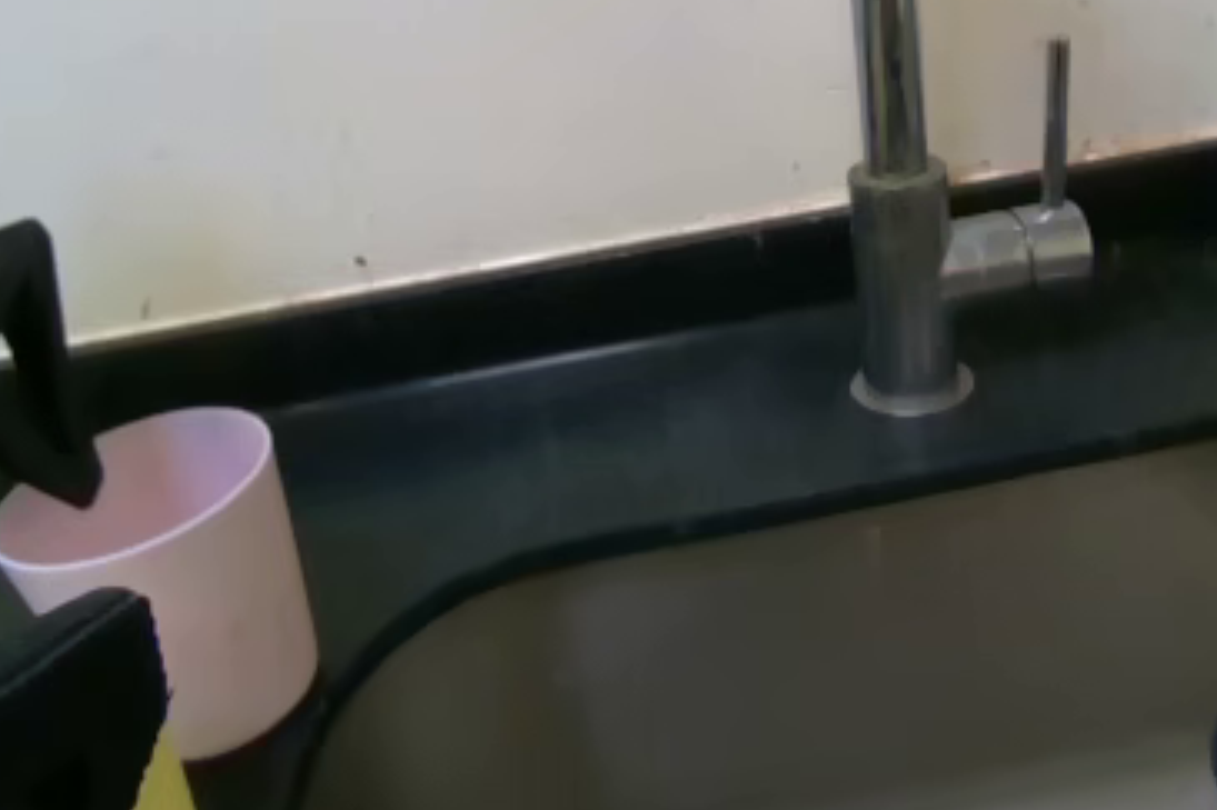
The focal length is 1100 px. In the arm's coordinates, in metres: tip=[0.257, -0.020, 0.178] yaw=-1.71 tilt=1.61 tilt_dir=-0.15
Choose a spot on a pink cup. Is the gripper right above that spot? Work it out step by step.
Pink cup: at (171, 555)
Spot straight below the gripper: below the picture
Offset right in the picture: about -0.164 m
Offset up in the picture: about 0.159 m
Picture right, in the arm's axes = (cos(yaw), sin(yaw)) = (cos(-1.71), sin(-1.71)) = (-0.139, -0.990)
Picture up, in the arm's axes = (-sin(yaw), cos(yaw)) = (0.990, -0.139)
Move = offset right * picture right + offset up * picture up = -0.164 * (-0.139, -0.990) + 0.159 * (0.990, -0.139) = (0.180, 0.140) m
New position = tip + move = (0.257, -0.020) + (0.180, 0.140) = (0.437, 0.120) m
Length of the move = sqrt(0.180^2 + 0.140^2) = 0.228 m
Lined up (within 0.02 m)? 0.228 >= 0.02, so no
